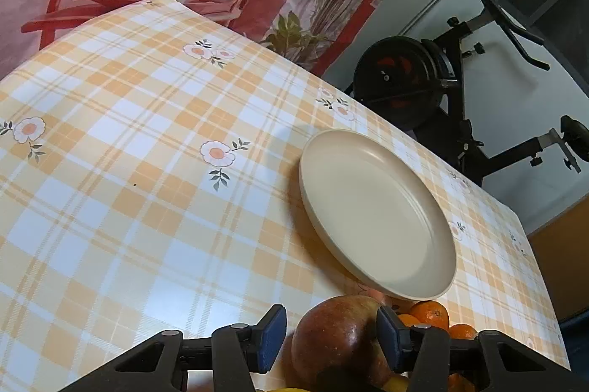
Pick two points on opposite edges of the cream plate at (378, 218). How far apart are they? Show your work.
Actual size ≈ 18.7 cm
Edges: (309, 141), (444, 292)
Apparent size = √((444 - 309)² + (292 - 141)²) = 203 px
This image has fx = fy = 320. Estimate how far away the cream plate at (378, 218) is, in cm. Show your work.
Depth = focal length × actual size / apparent size = 320 × 18.7 / 203 = 29.5 cm
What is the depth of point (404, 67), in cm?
124.2
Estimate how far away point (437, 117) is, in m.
1.258
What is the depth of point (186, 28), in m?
0.321
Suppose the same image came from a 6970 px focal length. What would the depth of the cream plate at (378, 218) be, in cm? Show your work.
Depth = focal length × actual size / apparent size = 6970 × 18.7 / 203 = 642.1 cm
